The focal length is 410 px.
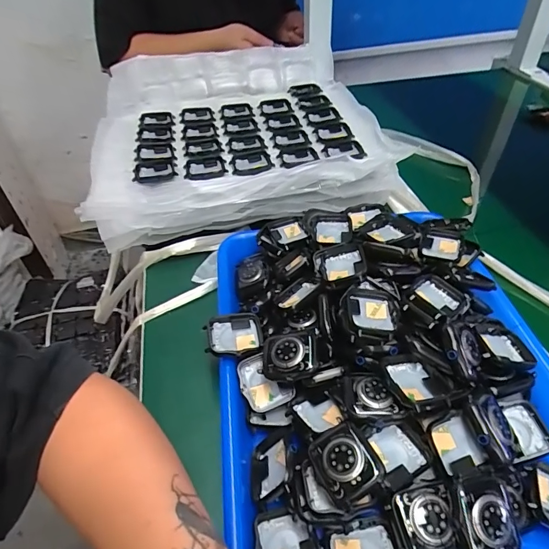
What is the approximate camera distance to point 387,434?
275 mm

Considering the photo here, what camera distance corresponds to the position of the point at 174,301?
403 mm

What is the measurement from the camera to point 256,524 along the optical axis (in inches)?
9.99

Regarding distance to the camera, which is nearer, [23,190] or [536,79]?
[536,79]

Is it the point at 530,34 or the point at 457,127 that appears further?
the point at 457,127

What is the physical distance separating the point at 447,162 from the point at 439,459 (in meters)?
0.432

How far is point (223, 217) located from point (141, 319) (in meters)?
0.142

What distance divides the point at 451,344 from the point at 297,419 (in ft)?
0.392

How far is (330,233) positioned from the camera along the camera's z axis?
400 millimetres

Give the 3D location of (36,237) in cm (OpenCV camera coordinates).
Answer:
(-80.5, -12.7, 138.1)

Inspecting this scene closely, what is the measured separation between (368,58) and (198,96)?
79.5 cm

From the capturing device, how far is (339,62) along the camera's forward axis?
1.194 metres

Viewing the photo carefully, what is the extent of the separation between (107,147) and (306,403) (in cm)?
40.2

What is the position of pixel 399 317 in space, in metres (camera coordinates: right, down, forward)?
(0.095, 0.032, 0.310)

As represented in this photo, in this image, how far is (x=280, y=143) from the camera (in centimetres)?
51.5

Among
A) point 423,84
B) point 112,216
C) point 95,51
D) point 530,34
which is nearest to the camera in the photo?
point 112,216

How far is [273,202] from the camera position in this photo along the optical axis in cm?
45.4

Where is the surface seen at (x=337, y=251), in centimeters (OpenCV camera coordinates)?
(5.6, -2.0, 36.2)

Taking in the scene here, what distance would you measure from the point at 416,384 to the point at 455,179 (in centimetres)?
40.4

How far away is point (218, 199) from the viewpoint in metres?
0.432

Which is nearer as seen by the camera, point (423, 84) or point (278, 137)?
point (278, 137)

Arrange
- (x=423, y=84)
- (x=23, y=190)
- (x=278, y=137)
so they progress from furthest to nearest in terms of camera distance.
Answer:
(x=23, y=190) > (x=423, y=84) > (x=278, y=137)

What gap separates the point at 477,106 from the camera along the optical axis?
2.874 feet
